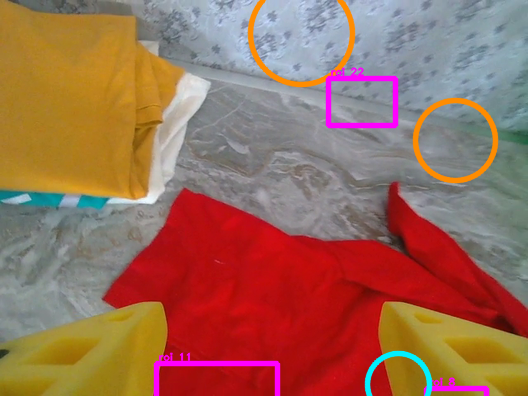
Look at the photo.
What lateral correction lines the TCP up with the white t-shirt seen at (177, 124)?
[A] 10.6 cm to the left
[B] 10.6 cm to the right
[A] 10.6 cm to the left
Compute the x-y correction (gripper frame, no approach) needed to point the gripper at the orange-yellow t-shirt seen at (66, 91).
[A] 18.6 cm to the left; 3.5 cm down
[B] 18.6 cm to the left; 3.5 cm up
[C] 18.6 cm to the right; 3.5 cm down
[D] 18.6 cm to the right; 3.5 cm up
[B] 18.6 cm to the left; 3.5 cm up
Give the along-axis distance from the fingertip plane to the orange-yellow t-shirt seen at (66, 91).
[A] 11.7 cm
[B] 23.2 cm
[B] 23.2 cm
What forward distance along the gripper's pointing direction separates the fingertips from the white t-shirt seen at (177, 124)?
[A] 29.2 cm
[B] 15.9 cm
[A] 29.2 cm
